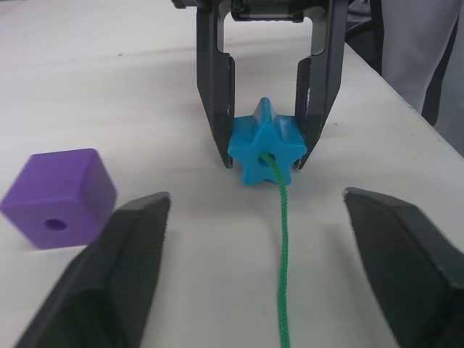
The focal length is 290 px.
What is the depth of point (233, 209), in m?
0.128
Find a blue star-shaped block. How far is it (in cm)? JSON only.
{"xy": [264, 148], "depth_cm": 12.1}
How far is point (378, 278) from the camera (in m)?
0.078
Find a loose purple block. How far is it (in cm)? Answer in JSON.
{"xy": [58, 198], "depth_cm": 10.0}
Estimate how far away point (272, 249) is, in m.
0.113
